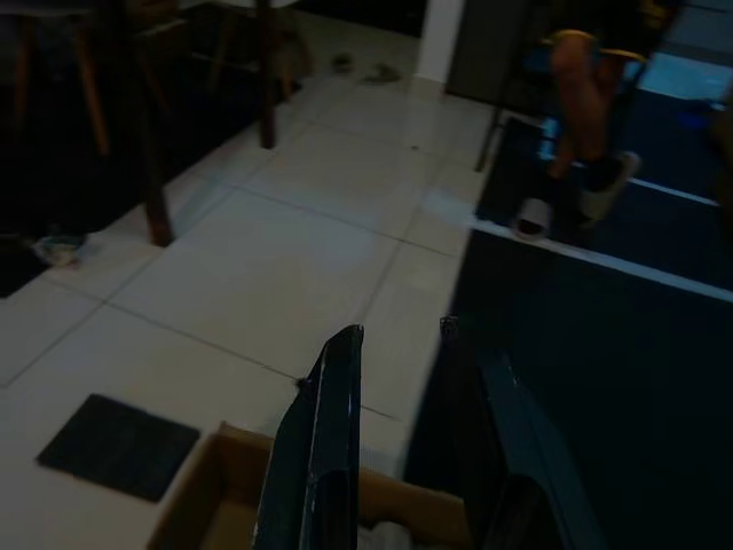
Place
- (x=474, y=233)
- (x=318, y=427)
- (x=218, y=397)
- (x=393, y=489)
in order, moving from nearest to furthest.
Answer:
(x=318, y=427), (x=393, y=489), (x=218, y=397), (x=474, y=233)

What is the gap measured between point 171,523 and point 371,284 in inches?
27.83

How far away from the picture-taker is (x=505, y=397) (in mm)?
79

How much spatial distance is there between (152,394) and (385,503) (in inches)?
19.67

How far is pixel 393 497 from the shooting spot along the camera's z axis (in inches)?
26.51

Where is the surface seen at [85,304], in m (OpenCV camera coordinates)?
(-0.618, 0.077, 1.038)

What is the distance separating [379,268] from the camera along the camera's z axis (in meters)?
1.231

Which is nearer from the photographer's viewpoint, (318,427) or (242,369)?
(318,427)

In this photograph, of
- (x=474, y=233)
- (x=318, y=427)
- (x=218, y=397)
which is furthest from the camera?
(x=474, y=233)

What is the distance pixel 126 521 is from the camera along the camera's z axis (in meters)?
0.754

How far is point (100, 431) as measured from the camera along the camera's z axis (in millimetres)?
845

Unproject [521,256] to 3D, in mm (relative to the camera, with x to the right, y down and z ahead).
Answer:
(445, -38, 1337)

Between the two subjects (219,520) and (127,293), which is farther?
(127,293)

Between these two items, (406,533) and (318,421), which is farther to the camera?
(406,533)

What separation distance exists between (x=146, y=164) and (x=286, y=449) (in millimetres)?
1108

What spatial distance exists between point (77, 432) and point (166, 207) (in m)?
0.539

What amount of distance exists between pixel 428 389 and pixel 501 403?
3.072 feet

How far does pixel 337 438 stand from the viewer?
7.4cm

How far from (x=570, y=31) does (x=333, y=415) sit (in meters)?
1.333

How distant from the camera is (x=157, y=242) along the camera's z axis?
3.912 feet

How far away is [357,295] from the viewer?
45.34 inches

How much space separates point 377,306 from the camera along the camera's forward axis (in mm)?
1133

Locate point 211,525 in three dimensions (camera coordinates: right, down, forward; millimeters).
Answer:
(-240, 400, 735)
